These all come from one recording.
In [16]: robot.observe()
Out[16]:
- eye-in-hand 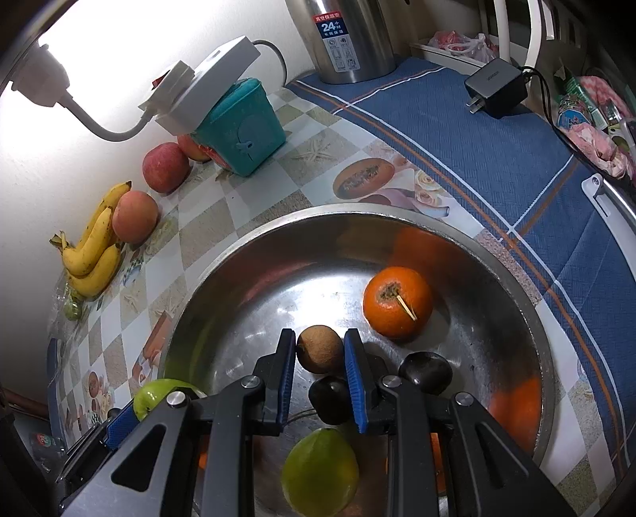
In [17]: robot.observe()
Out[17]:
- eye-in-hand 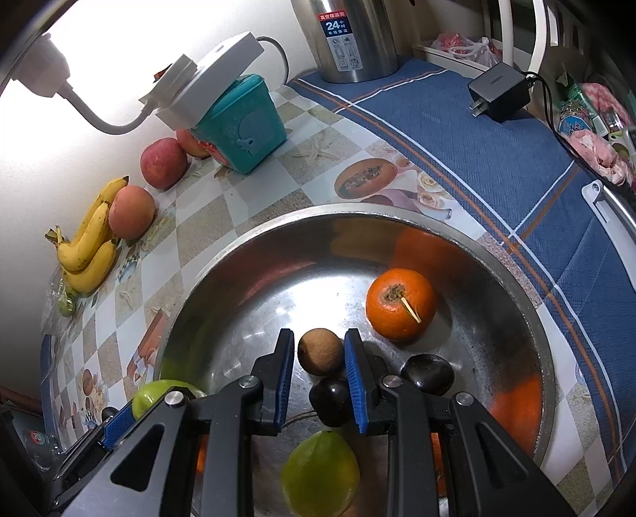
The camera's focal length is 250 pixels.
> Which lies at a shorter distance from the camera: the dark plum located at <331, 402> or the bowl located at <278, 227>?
the dark plum
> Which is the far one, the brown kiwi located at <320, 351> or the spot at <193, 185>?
the spot at <193, 185>
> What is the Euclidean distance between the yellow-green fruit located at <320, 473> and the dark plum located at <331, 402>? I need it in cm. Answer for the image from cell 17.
3.7 cm
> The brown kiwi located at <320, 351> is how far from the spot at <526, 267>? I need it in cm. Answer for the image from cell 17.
14.0 cm
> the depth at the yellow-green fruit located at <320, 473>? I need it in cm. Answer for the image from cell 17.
8.2 cm
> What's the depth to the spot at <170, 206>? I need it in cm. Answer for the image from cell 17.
26.5 cm
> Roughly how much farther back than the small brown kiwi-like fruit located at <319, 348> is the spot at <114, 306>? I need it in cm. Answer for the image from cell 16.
13.2 cm
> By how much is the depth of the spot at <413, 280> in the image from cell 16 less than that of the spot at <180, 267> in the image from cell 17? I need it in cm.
9.8 cm
